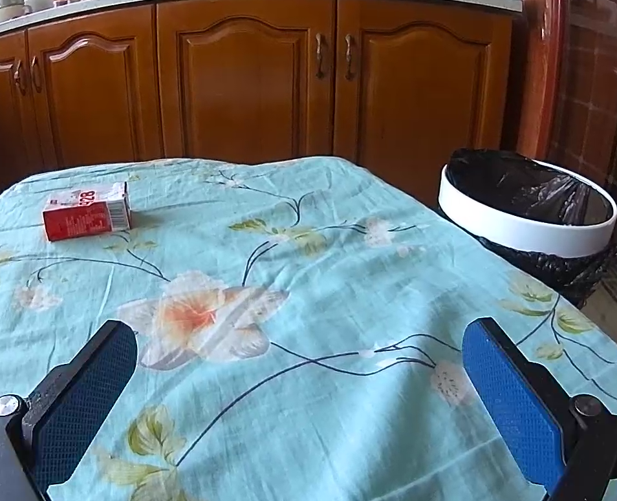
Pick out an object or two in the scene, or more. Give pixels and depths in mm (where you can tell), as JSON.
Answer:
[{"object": "black bag", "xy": [529, 213]}, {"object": "floral cloth", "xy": [251, 300], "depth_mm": 258}]

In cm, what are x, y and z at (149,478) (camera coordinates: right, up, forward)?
(-6.6, -10.1, 14.3)

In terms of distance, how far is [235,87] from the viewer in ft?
2.963

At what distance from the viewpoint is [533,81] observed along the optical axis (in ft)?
2.732

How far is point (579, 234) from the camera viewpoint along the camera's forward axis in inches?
10.97

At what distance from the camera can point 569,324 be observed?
0.226 m

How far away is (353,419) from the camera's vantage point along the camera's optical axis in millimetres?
176

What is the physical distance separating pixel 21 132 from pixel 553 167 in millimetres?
1351

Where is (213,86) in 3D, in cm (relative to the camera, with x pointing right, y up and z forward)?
(-23.3, 39.9, 90.4)

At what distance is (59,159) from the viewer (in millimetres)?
1018

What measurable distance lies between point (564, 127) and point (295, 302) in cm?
77.3

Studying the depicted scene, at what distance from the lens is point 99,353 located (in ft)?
0.295

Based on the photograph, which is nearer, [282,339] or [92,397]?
[92,397]

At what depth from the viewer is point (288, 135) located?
961 millimetres

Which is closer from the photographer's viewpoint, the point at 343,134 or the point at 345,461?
the point at 345,461

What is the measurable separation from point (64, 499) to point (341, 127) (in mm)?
936

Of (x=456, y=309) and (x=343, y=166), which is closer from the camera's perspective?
(x=456, y=309)

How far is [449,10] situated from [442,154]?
0.366 metres
